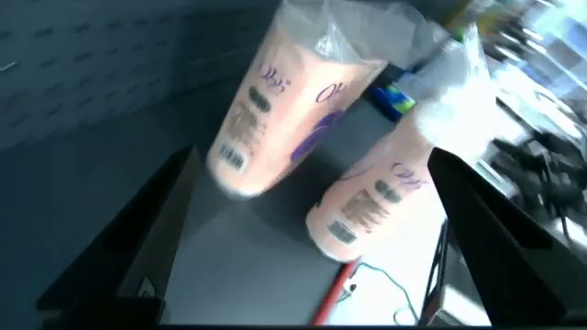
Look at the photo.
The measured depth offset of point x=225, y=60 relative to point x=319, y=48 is 194 mm.
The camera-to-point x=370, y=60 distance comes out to 237 mm.
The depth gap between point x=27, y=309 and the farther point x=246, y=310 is 64 mm.
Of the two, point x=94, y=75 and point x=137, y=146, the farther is point x=137, y=146.
